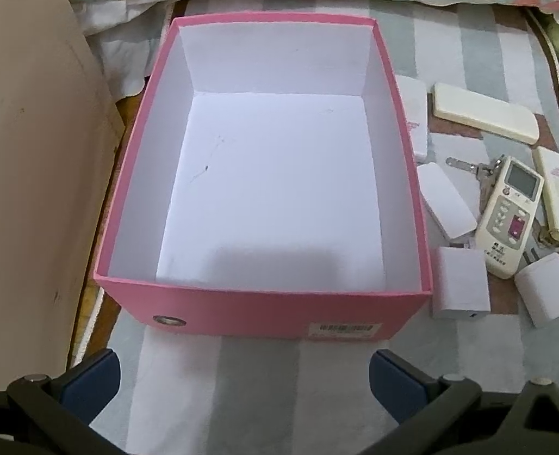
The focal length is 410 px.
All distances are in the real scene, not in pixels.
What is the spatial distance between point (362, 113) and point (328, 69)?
0.060m

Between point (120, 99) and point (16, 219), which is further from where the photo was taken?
point (120, 99)

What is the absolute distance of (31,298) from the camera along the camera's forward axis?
0.840 feet

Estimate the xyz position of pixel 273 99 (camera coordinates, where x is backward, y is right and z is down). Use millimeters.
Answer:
(-443, -5, -143)

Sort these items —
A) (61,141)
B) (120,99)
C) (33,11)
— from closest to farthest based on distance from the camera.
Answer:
(33,11) → (61,141) → (120,99)

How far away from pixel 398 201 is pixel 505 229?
0.447 feet

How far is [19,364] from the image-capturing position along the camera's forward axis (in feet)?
0.765

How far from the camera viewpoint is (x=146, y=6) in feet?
1.263

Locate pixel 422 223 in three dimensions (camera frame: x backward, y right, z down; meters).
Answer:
(-0.244, 0.090, -0.003)

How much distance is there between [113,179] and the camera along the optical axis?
403 mm

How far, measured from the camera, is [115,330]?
31.7 centimetres

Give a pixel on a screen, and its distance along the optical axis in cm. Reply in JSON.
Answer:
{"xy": [523, 180], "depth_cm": 37.5}

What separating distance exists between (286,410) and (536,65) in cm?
54.9

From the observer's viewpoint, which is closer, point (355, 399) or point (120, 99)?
point (355, 399)

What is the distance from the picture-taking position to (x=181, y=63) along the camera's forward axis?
1.264 ft

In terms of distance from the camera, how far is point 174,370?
0.302 meters

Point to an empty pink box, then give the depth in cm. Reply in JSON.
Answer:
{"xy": [263, 312], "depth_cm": 25.7}

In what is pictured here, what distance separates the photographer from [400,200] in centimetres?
29.1

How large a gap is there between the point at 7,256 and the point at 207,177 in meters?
0.208
